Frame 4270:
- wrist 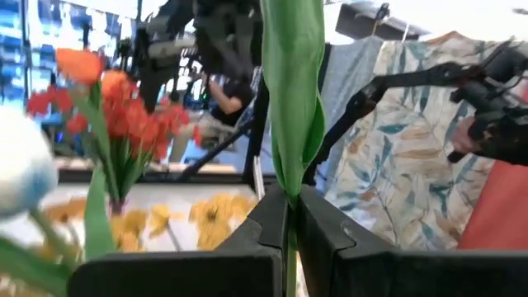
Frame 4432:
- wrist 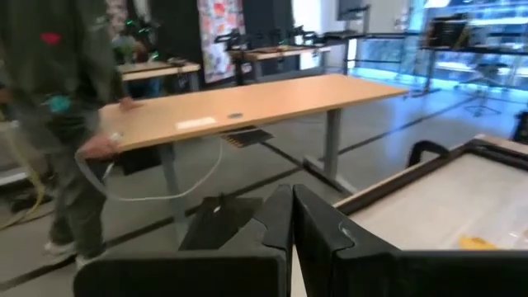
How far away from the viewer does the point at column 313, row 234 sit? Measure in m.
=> approximately 0.07 meters
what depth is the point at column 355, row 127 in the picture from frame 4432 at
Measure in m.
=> approximately 2.97 meters
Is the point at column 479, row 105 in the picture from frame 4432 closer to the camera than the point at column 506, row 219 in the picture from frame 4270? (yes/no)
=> no
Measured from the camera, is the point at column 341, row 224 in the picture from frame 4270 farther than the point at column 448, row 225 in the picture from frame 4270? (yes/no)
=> no
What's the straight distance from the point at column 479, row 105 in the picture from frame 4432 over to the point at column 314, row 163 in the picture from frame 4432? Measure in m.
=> approximately 2.71 meters
